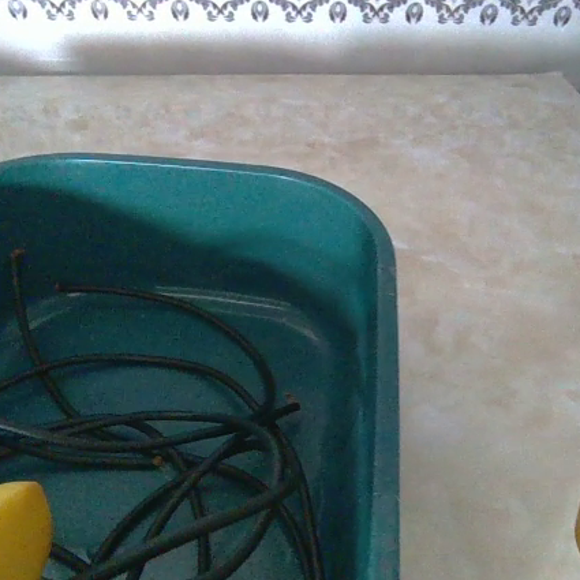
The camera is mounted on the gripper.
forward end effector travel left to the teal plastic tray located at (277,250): 4.9 in
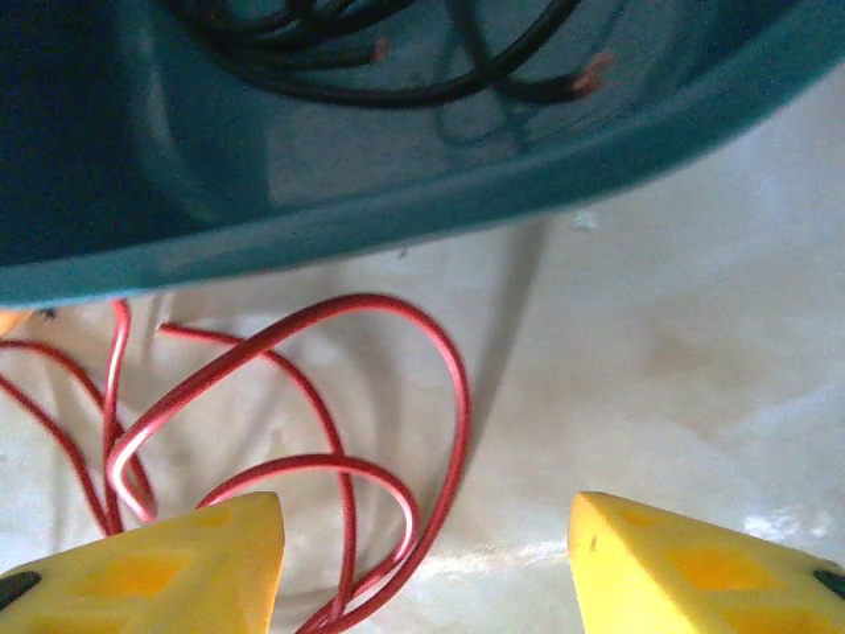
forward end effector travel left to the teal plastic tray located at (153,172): 2.6 in
